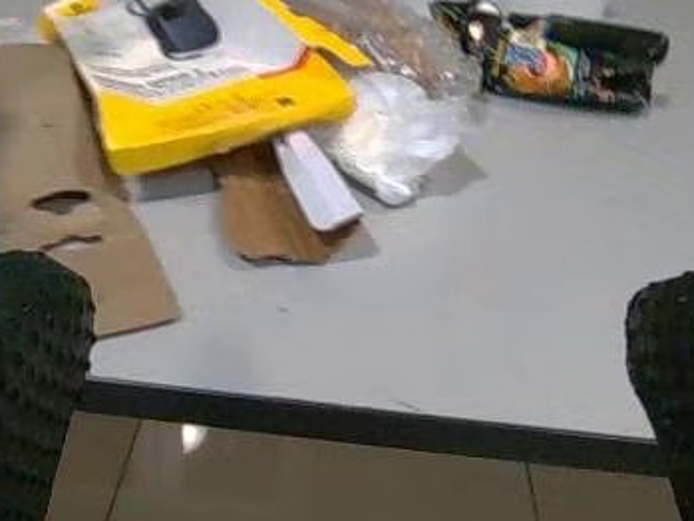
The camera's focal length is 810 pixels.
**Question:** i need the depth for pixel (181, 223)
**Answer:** 323 millimeters

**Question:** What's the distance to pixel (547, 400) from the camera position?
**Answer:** 257 millimeters

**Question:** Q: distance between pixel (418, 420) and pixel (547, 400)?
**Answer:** 42 millimeters

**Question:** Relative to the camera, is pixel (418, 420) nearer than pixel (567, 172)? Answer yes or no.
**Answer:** yes

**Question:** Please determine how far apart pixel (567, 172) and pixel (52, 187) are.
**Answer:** 228 millimeters

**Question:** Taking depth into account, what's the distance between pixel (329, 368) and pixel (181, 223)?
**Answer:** 99 millimeters

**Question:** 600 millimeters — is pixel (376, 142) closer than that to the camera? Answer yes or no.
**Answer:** yes

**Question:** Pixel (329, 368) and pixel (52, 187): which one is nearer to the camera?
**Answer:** pixel (329, 368)

